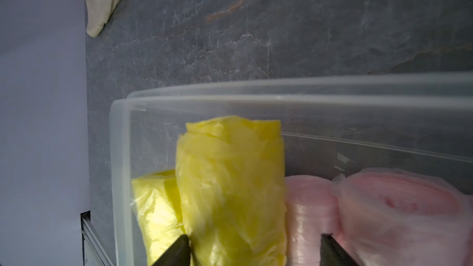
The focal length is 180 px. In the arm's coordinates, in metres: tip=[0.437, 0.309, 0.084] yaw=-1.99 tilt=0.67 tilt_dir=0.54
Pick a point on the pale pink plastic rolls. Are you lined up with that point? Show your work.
Pale pink plastic rolls: pixel (395, 224)
Going straight down, the gripper lands at: (253, 246)
Offset right in the picture ~ 0.060 m
Offset up in the picture ~ 0.022 m
Picture right, in the arm's axes = (cos(yaw), sin(yaw)) = (cos(-1.99), sin(-1.99)) = (-0.407, -0.913)
Picture up, in the arm's axes = (-sin(yaw), cos(yaw)) = (0.913, -0.407)
Move = offset right * picture right + offset up * picture up = 0.060 * (-0.407, -0.913) + 0.022 * (0.913, -0.407) = (-0.004, -0.064) m
Target = tip + move = (0.437, 0.309) + (-0.004, -0.064) = (0.433, 0.245) m
Distance to move = sqrt((-0.004)**2 + (-0.064)**2) = 0.064 m
Lined up (within 0.02 m)? 0.064 >= 0.02, so no
